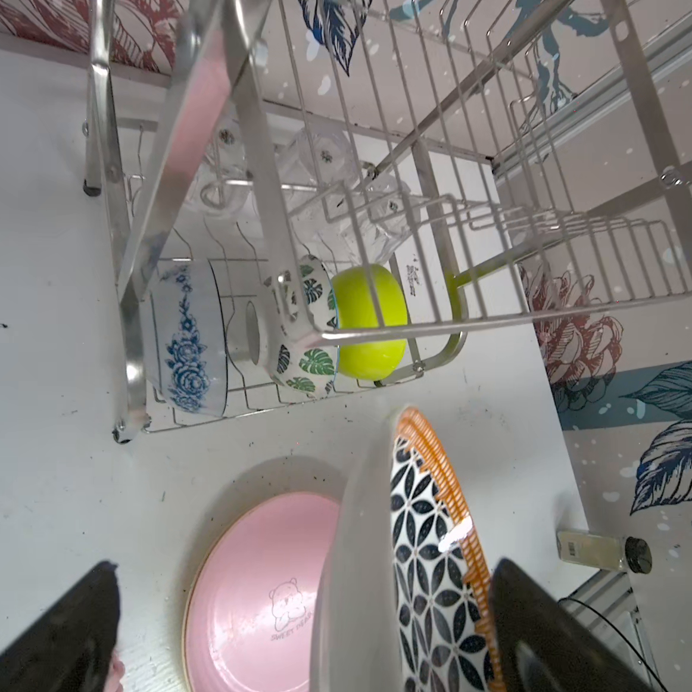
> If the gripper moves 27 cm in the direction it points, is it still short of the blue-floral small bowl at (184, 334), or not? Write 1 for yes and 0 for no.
0
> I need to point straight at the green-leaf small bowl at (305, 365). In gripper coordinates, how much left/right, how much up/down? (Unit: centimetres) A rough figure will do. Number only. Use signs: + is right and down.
1, 7
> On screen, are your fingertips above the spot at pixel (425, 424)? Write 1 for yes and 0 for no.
0
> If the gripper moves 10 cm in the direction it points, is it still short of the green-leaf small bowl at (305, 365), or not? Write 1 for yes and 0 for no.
1
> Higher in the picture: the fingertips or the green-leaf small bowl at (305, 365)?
the green-leaf small bowl at (305, 365)
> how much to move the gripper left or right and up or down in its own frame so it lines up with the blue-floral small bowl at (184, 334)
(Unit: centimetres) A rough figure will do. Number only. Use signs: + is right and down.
-7, 2
